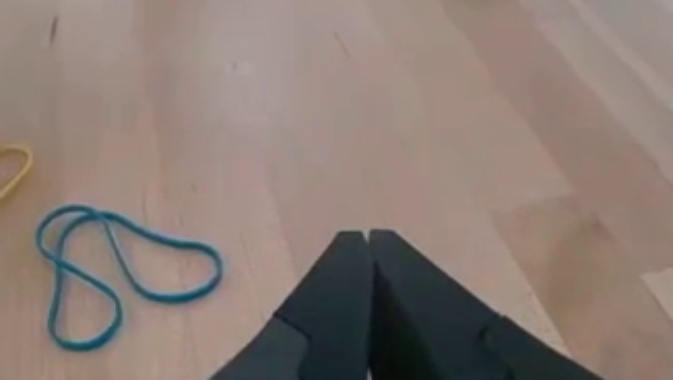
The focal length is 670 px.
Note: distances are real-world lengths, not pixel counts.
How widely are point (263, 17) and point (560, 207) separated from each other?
211 millimetres

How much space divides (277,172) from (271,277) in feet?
0.202

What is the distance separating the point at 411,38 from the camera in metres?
0.407

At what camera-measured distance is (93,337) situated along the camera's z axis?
256 mm

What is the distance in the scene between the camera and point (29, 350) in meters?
0.251

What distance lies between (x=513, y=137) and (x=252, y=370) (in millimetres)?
303

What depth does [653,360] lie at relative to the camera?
0.266m

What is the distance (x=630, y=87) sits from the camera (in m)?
0.384

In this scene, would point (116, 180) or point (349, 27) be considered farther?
point (349, 27)

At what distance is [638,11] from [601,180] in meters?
0.169

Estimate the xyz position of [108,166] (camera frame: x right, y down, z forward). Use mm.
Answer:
(-111, -12, 319)

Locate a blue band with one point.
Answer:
(170, 292)

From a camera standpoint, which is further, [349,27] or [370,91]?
[349,27]

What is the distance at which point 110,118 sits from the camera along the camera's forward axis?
34.2 centimetres

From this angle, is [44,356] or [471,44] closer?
[44,356]

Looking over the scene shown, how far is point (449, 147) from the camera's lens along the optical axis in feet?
1.122

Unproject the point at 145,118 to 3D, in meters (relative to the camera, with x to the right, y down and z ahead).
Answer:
(-0.100, -0.037, 0.344)

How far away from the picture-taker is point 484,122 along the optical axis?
35.6 cm
